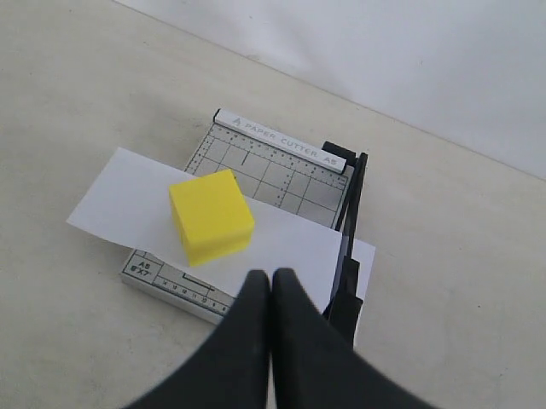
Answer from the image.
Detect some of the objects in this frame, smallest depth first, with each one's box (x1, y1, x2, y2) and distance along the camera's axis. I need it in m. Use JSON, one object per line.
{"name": "yellow cube", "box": [169, 170, 254, 266], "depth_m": 0.373}
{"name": "white paper sheet", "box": [67, 148, 375, 309], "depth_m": 0.432}
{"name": "paper cutter", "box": [120, 109, 354, 324], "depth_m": 0.484}

